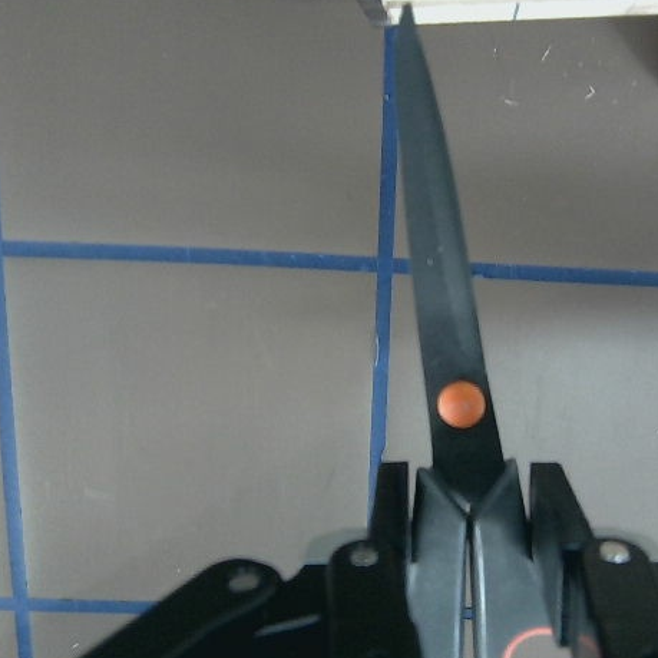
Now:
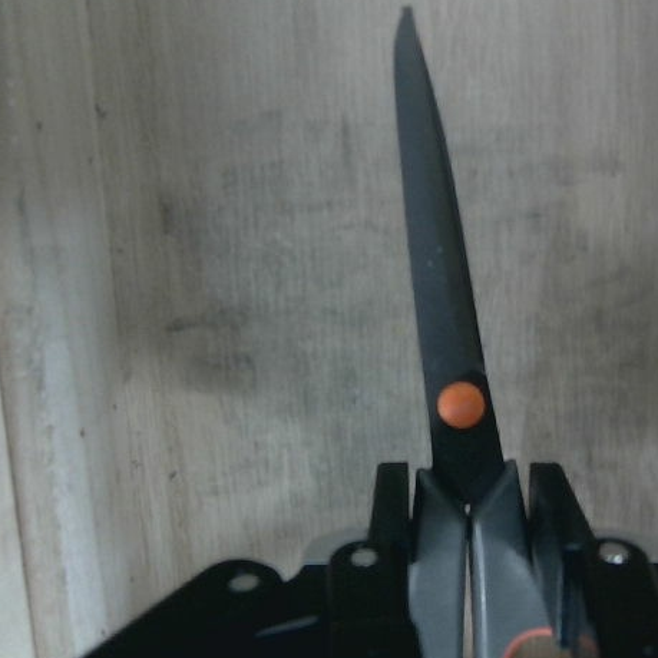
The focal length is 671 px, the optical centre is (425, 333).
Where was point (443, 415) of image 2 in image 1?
moved
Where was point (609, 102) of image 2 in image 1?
out of view
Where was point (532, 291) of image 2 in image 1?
out of view
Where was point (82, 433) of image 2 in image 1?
out of view
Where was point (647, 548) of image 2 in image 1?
on the gripper
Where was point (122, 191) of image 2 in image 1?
out of view
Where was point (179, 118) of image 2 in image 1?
out of view
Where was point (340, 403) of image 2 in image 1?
out of view
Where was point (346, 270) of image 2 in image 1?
out of view
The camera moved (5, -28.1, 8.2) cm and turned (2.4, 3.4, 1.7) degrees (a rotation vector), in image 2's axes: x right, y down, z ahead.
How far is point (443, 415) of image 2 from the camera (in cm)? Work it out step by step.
Match in image 1: it moved, so can't triangulate
Estimated depth ~ 14.4 cm
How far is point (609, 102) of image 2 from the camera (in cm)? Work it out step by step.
Match in image 1: out of view, so can't triangulate
Estimated depth ~ 17.2 cm
